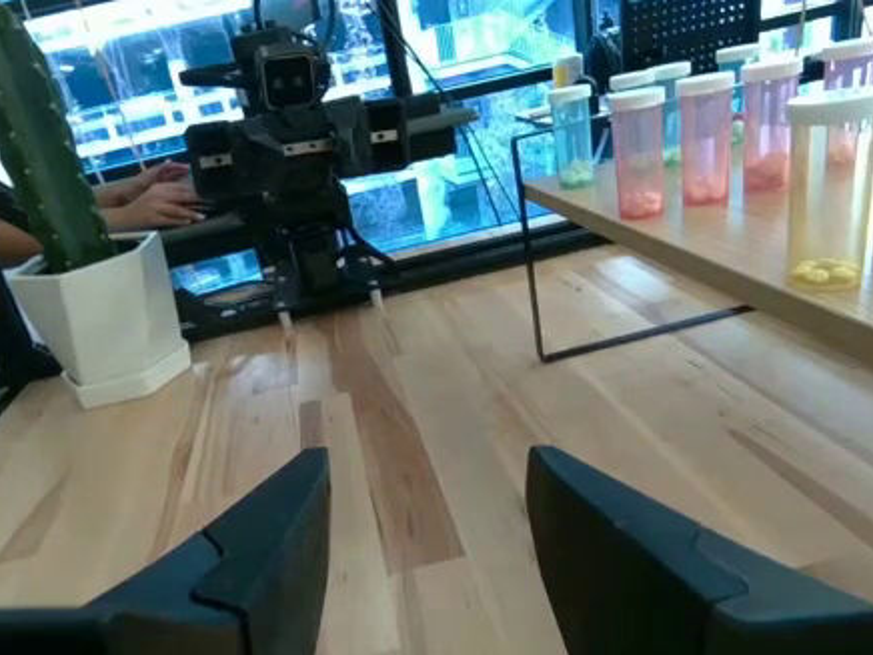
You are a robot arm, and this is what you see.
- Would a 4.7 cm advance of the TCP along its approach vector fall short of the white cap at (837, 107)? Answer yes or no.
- yes
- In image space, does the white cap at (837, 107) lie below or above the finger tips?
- above
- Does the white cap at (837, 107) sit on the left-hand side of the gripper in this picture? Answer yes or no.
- no
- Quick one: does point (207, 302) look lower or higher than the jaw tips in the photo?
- higher
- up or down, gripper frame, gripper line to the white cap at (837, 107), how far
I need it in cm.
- 6.0 cm up
